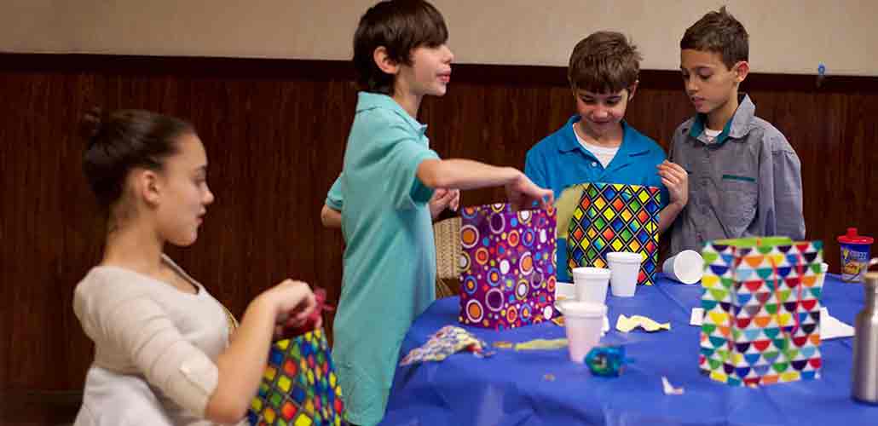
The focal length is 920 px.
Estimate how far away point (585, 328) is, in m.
1.616
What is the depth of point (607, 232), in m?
2.309
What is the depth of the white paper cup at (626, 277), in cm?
218.0
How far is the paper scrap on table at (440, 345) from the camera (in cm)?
171.2
